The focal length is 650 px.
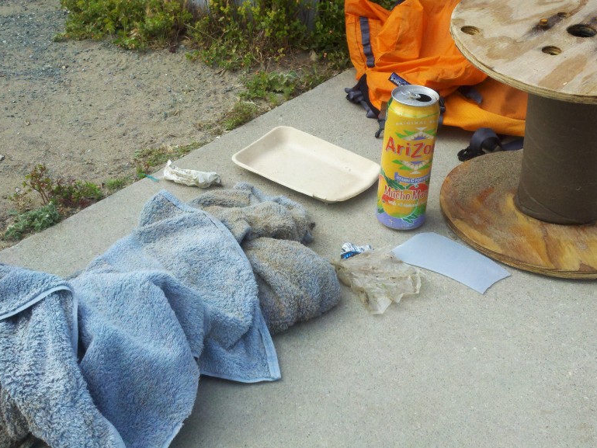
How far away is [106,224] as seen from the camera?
2720 mm

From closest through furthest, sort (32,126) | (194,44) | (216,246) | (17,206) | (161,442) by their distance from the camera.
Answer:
(161,442) < (216,246) < (17,206) < (32,126) < (194,44)

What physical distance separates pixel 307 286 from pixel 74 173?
1550 mm

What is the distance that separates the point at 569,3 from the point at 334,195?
47.9 inches

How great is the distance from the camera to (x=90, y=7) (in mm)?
4525

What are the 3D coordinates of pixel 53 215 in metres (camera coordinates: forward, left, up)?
(2.74, 1.02, 0.04)

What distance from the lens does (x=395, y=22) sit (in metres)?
3.45

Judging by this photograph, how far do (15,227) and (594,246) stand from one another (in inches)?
90.2

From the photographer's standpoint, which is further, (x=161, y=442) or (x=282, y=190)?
(x=282, y=190)

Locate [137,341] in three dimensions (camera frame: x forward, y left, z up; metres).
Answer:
(1.84, 0.45, -0.33)

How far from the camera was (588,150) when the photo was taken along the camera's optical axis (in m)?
2.40

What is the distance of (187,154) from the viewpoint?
324 cm

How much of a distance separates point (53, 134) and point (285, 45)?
5.06 feet

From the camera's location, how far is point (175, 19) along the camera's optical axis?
4326 millimetres

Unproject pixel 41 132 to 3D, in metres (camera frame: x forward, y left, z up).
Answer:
(3.50, 1.37, 0.49)

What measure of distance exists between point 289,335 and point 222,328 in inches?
10.2

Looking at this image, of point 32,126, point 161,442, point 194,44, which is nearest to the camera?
point 161,442

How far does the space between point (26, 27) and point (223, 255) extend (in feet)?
10.9

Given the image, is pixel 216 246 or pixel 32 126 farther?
pixel 32 126

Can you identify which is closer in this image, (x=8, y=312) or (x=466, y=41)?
(x=8, y=312)

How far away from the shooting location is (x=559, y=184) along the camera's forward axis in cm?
250

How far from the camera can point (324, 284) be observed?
2234 millimetres

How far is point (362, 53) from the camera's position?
3.68 meters
